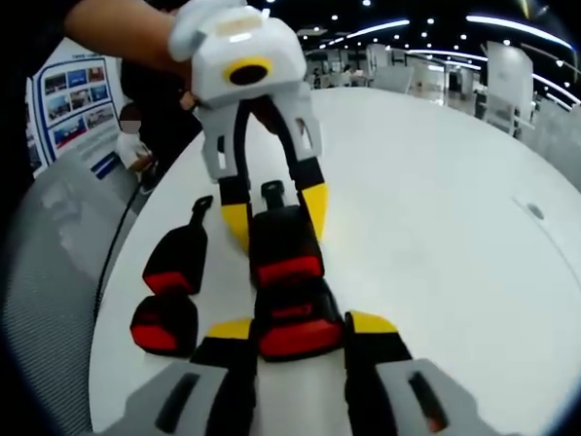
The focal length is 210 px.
Q1. Quick one: the spot at (435, 359) or the spot at (292, 217), which is farther out from the camera?
A1. The spot at (292, 217).

Q2. What's the distance from my viewpoint to the spot at (463, 187)?
A2. About 8.2 inches.

Q3. Tell me: the spot at (322, 93) or the spot at (422, 330), which is nearer the camera?
A3. The spot at (422, 330).

Q4. Compute the norm of the vector from the spot at (230, 141) to the spot at (435, 359).
A4. About 8.4 inches.

Q5. Find out if the spot at (230, 141) is farther than 8 inches from the camera
A5. No.

